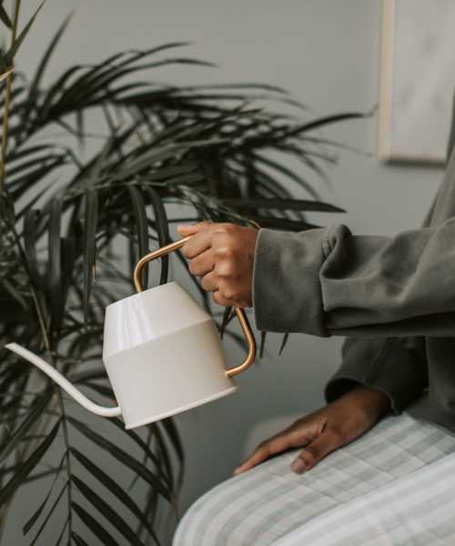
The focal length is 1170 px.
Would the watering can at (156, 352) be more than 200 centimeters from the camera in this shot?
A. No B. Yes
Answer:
A.
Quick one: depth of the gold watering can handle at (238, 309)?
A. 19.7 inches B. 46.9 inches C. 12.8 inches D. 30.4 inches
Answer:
B.
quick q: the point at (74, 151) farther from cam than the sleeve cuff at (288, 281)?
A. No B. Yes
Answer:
B.
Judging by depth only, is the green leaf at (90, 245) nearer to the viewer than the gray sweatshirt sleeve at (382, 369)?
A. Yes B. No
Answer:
A.
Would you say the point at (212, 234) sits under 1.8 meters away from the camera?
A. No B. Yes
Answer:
B.
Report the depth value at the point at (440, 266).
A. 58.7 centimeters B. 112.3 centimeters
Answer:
B.
